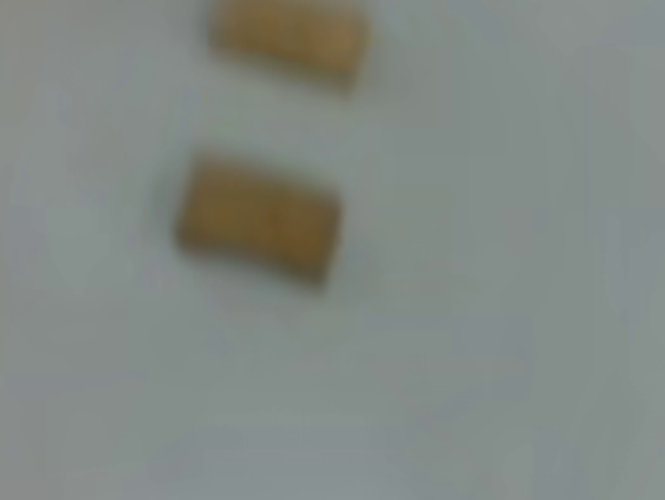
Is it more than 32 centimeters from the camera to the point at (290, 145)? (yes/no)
yes
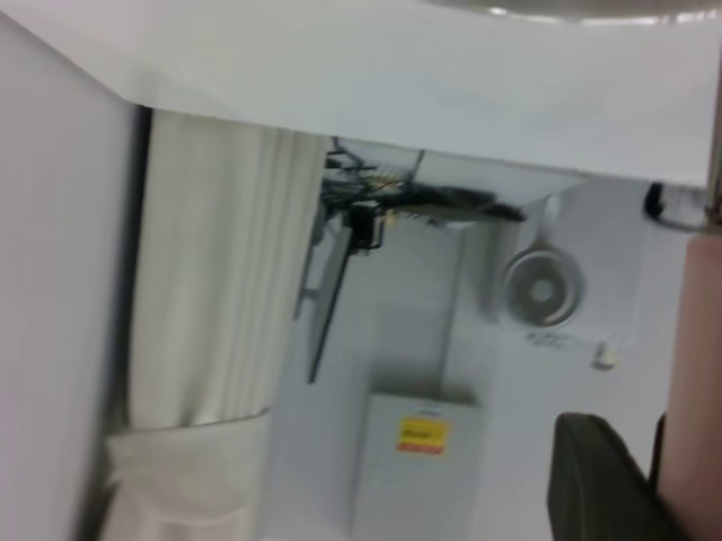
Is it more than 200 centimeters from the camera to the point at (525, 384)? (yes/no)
yes
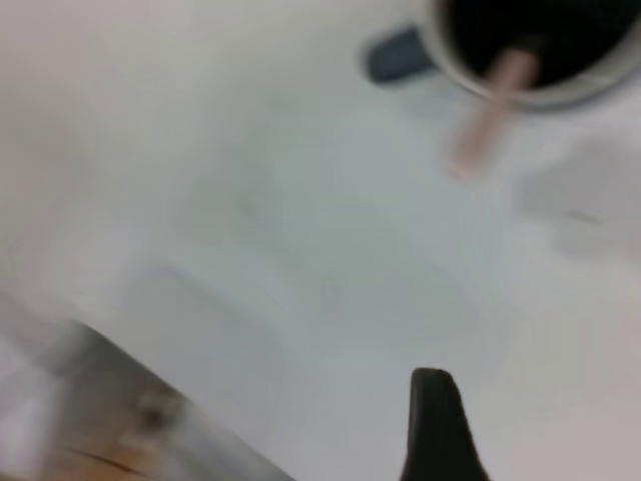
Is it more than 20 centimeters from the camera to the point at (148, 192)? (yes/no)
yes
